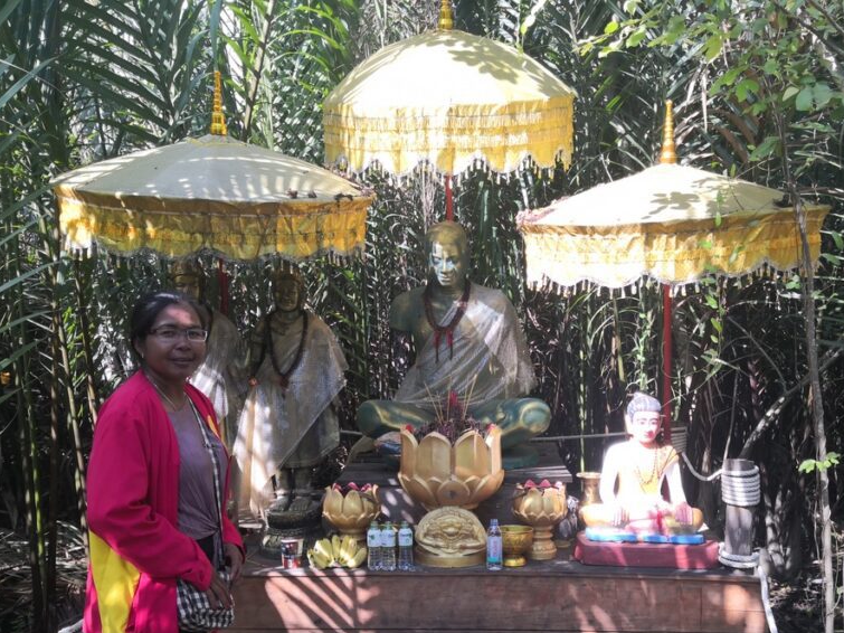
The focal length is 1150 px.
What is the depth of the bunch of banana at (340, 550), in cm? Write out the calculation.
Endpoints: (306, 553), (367, 551)
Real size ≈ 26.5 cm
Size in pixels = √((367 - 306)² + (553 - 551)²) = 61 px
Depth = focal length · real size / size in pixels = 1150 · 26.5 / 61 = 499.6 cm
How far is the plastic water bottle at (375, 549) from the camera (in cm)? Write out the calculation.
Endpoints: (373, 521), (375, 571)
Real size ≈ 21.9 cm
Size in pixels = √((375 - 373)² + (571 - 521)²) = 50 px
Depth = focal length · real size / size in pixels = 1150 · 21.9 / 50 = 503.7 cm
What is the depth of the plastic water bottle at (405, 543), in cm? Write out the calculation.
Endpoints: (404, 522), (405, 570)
Real size ≈ 21.5 cm
Size in pixels = √((405 - 404)² + (570 - 522)²) = 48 px
Depth = focal length · real size / size in pixels = 1150 · 21.5 / 48 = 515.1 cm
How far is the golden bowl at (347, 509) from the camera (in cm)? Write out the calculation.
Endpoints: (322, 509), (380, 509)
Real size ≈ 26.3 cm
Size in pixels = 380 - 322 = 58 px
Depth = focal length · real size / size in pixels = 1150 · 26.3 / 58 = 521.5 cm
